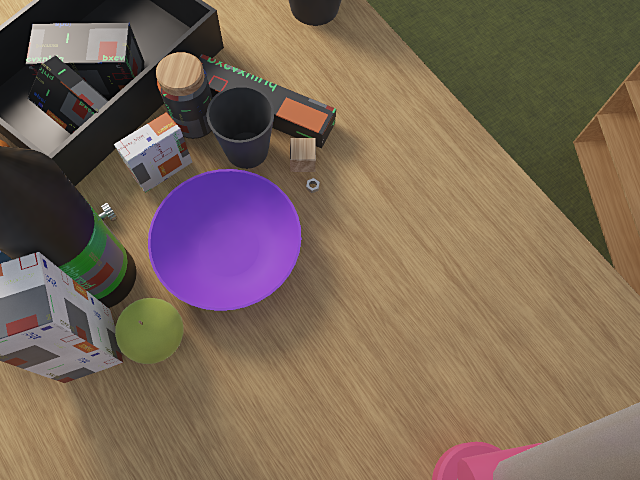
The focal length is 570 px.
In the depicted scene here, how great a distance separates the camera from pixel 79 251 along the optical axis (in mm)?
557

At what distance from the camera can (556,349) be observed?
69.4 cm

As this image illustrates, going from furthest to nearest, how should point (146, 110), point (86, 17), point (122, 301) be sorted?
point (86, 17)
point (146, 110)
point (122, 301)

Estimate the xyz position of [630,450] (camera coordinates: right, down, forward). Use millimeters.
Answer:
(148, 100, 273)

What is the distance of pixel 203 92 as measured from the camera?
0.711 m

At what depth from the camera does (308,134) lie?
77.0 cm

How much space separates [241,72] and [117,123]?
0.585 feet

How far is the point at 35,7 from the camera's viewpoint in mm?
777

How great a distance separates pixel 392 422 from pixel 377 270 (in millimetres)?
184

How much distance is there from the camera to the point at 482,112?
160.5 centimetres

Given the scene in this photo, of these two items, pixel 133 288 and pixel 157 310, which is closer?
pixel 157 310

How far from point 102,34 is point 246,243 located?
33.2 centimetres

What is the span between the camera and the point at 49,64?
69.9 cm

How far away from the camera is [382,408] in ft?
2.178

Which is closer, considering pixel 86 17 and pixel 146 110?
pixel 146 110

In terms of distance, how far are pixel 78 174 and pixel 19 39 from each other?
0.216 m

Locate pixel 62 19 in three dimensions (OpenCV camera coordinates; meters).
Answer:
(-0.369, -0.316, 0.826)
